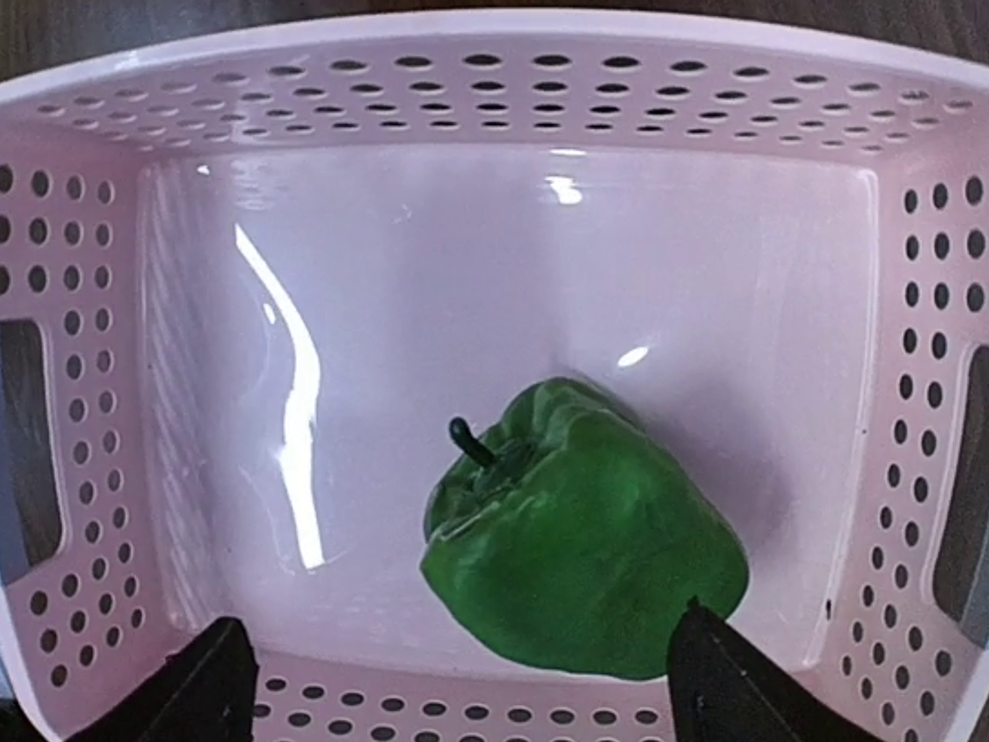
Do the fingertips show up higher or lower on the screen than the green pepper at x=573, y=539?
lower

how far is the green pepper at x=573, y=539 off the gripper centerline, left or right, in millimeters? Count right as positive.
26

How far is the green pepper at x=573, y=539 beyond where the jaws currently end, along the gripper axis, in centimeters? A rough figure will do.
4

